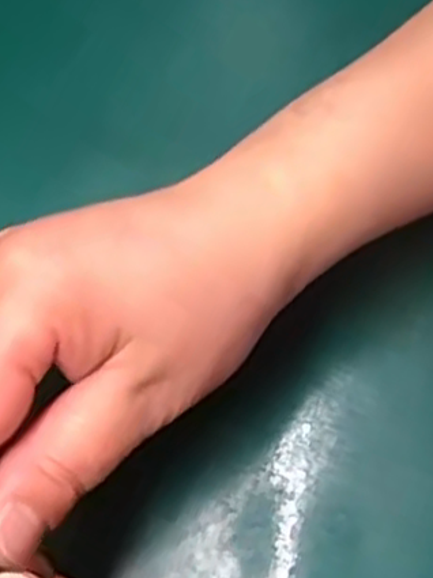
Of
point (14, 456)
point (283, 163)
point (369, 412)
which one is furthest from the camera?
point (369, 412)

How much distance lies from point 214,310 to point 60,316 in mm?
39

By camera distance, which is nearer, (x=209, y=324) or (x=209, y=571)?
(x=209, y=324)

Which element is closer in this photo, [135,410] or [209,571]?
[135,410]

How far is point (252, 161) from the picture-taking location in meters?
0.24

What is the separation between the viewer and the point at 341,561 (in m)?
0.26

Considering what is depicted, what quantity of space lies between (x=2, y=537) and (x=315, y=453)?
0.340ft

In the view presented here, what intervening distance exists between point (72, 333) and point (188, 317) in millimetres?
29

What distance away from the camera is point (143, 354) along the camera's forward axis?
0.22m

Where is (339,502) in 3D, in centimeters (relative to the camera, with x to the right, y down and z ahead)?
(3.7, 6.4, 26.8)

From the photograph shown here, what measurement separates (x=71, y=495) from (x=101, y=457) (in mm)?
11

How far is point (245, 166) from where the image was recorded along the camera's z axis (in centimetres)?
24.4

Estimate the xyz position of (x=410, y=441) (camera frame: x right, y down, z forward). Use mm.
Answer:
(61, 47, 275)

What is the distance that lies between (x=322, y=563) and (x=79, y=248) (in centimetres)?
12.0

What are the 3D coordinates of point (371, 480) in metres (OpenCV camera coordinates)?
(0.047, 0.058, 0.270)

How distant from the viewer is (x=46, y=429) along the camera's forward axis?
0.22 meters

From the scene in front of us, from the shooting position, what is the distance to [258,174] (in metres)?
0.24

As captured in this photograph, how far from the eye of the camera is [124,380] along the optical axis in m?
0.22

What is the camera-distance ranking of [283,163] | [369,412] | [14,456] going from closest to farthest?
[14,456] < [283,163] < [369,412]

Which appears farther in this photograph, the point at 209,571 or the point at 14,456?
the point at 209,571

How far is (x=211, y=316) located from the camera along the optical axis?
0.737 feet

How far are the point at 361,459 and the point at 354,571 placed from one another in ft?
0.11

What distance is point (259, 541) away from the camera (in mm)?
266
